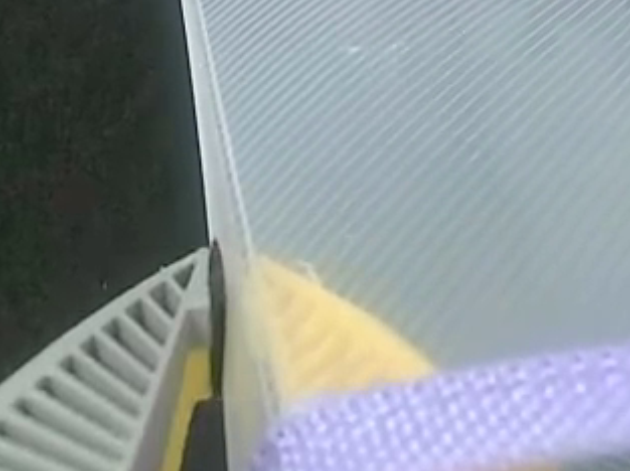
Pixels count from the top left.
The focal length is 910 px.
Compare the pouch near [498, 111] with the point at [222, 351]: which one is closer to the camera? Answer: the point at [222, 351]
What distance is the point at [327, 381] from the camera at? No need to be exact. Answer: ~11 centimeters
Where along the depth axis is the point at [274, 178], counting from the camera? No need to be exact. Answer: ~21 centimeters
What depth does the camera see the point at [155, 101] at? No need to be exact. Answer: ~25 centimeters
The point at [494, 447] is how far from the camera? No need to be exact. Answer: ~9 centimeters
